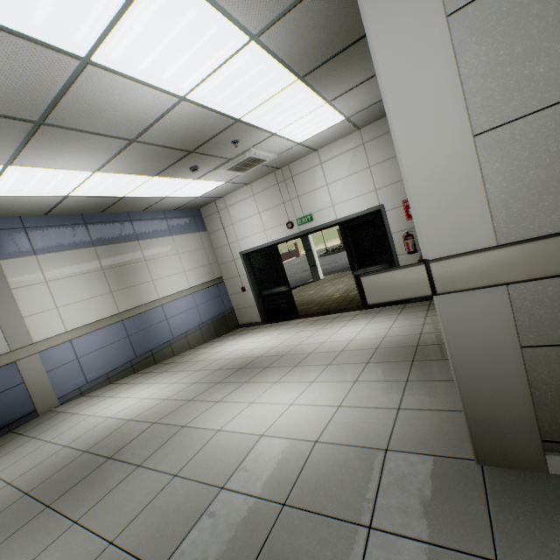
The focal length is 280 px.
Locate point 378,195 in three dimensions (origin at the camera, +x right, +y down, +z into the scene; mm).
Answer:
(2127, -1825, 6051)

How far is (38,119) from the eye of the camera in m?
2.70

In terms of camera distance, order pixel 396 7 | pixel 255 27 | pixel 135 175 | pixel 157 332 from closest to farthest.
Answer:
pixel 396 7
pixel 255 27
pixel 135 175
pixel 157 332

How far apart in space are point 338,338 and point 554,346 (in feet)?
11.8

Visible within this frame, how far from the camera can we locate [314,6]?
7.85 ft

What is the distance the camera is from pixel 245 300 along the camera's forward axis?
857 cm

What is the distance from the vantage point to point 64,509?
2.16 meters

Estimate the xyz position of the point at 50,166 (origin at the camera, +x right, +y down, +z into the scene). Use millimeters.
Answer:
(-2946, -1454, 3592)

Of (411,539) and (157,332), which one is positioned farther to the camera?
(157,332)

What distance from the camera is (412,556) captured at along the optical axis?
3.93ft

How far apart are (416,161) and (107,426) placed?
4135 millimetres

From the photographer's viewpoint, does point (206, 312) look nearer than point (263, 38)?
No

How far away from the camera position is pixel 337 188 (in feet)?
21.1

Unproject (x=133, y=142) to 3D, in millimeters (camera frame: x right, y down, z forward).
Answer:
(-1906, -1792, 3641)

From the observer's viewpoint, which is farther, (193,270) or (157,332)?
(193,270)

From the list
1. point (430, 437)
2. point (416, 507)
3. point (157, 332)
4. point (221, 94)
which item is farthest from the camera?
point (157, 332)

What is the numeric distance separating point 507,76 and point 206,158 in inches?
180

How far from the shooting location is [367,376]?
295 cm

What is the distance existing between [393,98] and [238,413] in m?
2.83

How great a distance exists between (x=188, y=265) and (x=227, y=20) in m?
6.12

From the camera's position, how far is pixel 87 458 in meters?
2.79

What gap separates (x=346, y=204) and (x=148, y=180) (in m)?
4.15

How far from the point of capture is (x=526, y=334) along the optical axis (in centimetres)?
128
